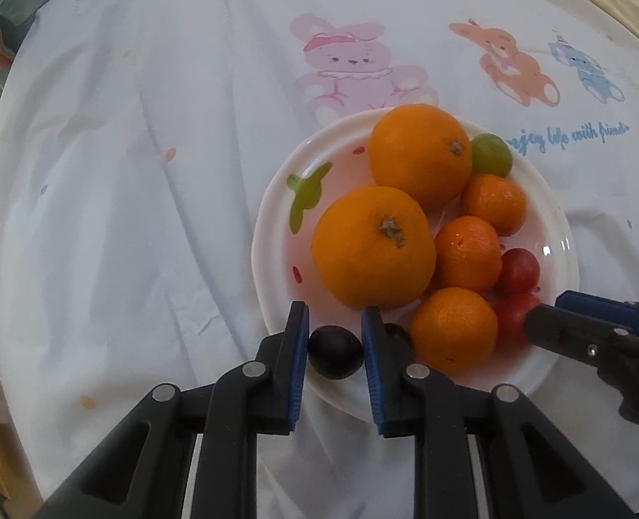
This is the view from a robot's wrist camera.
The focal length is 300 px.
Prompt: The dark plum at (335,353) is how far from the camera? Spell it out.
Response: Four inches

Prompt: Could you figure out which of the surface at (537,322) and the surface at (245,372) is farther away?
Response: The surface at (537,322)

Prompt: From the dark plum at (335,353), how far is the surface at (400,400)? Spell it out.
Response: Two inches

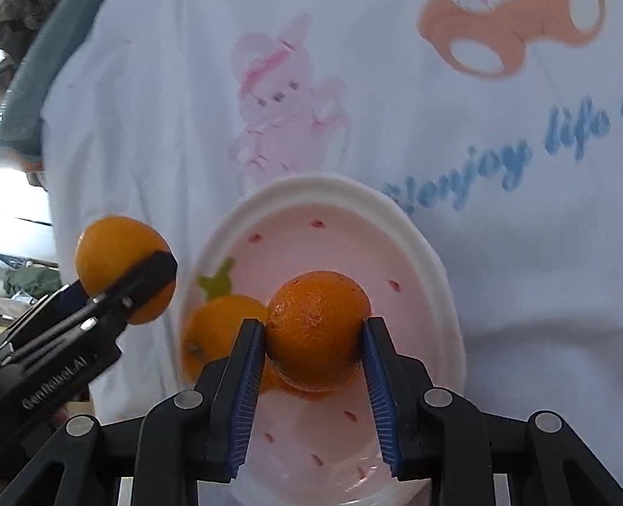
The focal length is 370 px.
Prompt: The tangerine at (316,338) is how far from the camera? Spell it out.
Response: Four inches

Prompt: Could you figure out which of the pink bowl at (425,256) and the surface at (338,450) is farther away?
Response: The surface at (338,450)

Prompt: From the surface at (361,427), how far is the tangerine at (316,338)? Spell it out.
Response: Four inches

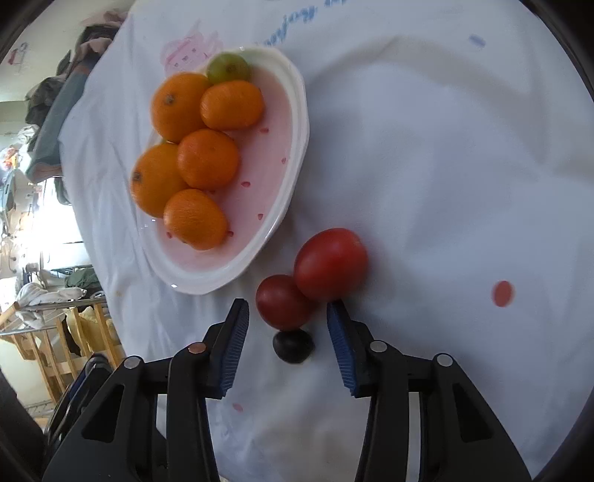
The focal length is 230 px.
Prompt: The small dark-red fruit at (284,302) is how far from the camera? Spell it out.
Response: Five inches

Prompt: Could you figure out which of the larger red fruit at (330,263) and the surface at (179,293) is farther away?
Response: The surface at (179,293)

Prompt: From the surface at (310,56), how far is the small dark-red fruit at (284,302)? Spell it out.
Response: Six inches

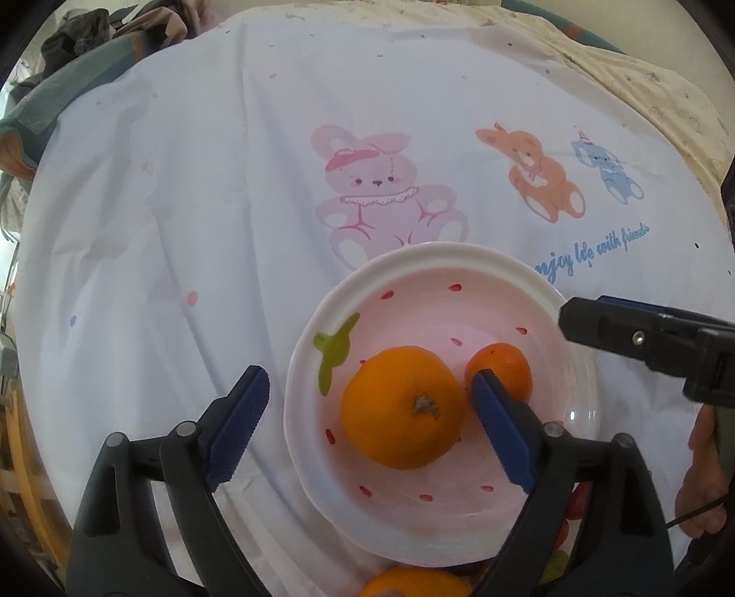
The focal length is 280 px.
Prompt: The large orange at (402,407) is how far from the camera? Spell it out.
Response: Four inches

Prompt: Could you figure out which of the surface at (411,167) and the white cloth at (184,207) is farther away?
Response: The surface at (411,167)

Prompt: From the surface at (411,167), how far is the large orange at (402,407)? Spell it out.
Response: Eight inches

